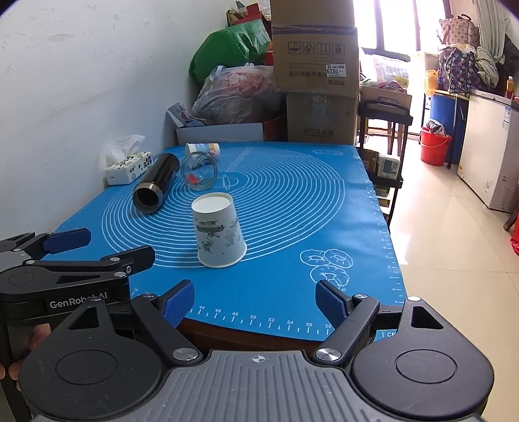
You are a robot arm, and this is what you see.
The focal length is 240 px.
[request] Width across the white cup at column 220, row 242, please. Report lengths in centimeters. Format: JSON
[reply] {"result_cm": 5.6}
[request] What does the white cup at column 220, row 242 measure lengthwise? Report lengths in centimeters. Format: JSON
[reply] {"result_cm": 9.5}
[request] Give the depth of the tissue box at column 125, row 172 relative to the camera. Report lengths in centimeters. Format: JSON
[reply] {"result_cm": 56.5}
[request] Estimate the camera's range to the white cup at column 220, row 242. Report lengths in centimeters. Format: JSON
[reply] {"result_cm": 28.9}
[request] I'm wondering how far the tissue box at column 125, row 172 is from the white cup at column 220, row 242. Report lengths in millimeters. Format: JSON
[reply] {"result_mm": 448}
